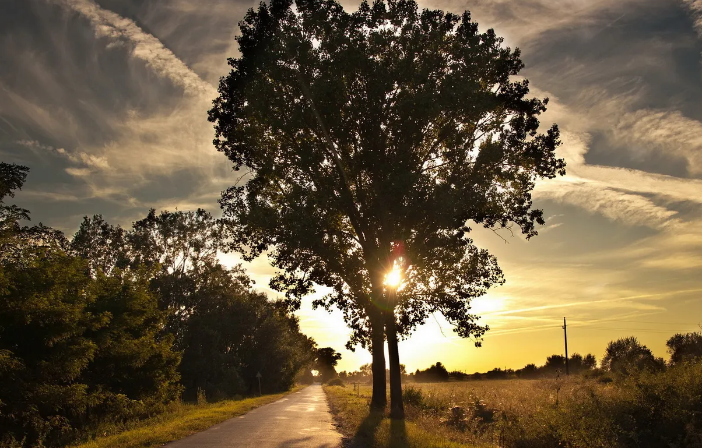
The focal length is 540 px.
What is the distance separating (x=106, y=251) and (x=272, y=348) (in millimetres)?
22048

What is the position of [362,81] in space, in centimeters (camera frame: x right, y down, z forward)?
(43, -503, 1907)

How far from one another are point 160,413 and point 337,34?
17.1m

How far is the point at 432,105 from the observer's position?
57.8ft

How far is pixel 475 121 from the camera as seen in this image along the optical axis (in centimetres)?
1959

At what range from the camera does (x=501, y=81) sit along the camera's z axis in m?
21.1

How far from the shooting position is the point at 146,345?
22912mm

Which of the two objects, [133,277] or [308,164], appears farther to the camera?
[133,277]

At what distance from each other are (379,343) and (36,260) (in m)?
13.2

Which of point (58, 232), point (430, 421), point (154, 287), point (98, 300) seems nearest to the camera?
point (430, 421)

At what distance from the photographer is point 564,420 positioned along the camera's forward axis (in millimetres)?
12025

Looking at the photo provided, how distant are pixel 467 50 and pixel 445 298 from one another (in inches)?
366

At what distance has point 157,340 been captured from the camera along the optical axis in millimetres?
33666

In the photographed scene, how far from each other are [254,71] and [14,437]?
13932 millimetres

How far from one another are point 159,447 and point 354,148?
11820 millimetres

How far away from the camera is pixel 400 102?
18.0 m

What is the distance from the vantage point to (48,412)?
17.4m

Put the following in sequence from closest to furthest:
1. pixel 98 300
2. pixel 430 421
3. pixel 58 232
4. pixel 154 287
pixel 430 421 → pixel 98 300 → pixel 58 232 → pixel 154 287

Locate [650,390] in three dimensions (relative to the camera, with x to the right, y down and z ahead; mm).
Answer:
(6509, 3614, 11568)

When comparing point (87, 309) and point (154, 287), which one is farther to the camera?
point (154, 287)

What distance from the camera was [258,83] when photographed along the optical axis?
19789 millimetres

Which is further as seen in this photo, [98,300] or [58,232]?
[58,232]

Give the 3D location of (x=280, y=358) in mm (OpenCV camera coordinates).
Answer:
(-8956, 17051, 68141)
